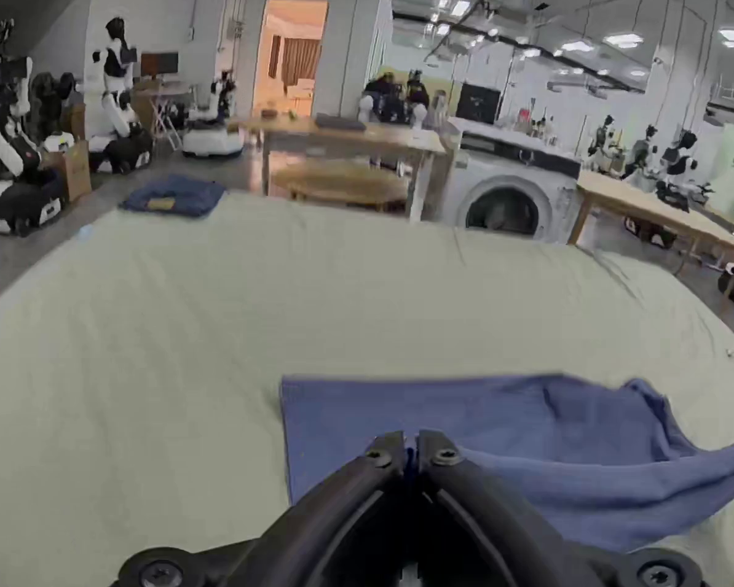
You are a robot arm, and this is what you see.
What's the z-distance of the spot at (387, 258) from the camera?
Roughly 80.1 centimetres.

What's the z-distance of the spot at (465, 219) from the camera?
Roughly 148.0 centimetres.

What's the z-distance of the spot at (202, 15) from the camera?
Roughly 401.6 centimetres.

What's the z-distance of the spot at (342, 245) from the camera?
Roughly 82.4 centimetres.

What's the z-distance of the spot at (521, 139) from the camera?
Roughly 132.0 centimetres.

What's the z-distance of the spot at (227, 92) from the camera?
Roughly 304.8 centimetres.

